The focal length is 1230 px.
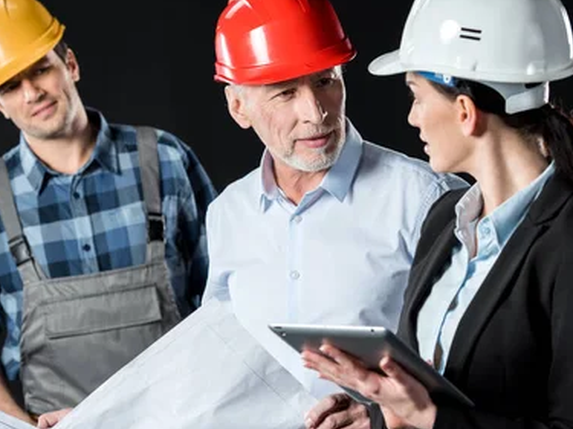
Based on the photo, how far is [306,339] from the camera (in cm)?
174

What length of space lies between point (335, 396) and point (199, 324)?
0.29 m

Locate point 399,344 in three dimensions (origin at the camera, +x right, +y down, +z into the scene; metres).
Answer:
(0.15, 0.17, 1.65)

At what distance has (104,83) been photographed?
4.76 metres

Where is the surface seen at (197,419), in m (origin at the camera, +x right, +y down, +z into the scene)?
(-0.14, 0.33, 2.00)

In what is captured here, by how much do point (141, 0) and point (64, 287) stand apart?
5.85ft

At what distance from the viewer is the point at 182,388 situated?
78.9 inches

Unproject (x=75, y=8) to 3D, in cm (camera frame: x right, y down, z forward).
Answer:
(-81, -79, 472)

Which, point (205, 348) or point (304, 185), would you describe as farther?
point (304, 185)

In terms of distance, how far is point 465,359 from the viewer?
1831 mm

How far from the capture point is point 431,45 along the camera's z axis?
194 cm

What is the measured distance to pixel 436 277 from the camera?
80.9 inches

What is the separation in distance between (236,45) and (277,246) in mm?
438

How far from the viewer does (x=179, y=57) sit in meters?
4.73

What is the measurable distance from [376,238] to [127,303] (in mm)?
948

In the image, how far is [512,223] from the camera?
6.23ft

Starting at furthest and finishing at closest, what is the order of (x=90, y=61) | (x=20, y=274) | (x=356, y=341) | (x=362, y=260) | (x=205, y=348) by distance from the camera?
(x=90, y=61) > (x=20, y=274) > (x=362, y=260) > (x=205, y=348) > (x=356, y=341)

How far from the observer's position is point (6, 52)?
130 inches

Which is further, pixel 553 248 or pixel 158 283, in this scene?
pixel 158 283

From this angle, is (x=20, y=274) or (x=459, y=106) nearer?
(x=459, y=106)

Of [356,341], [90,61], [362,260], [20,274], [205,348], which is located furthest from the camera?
[90,61]

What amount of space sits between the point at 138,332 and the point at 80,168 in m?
0.47

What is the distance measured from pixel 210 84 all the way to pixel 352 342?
10.4ft
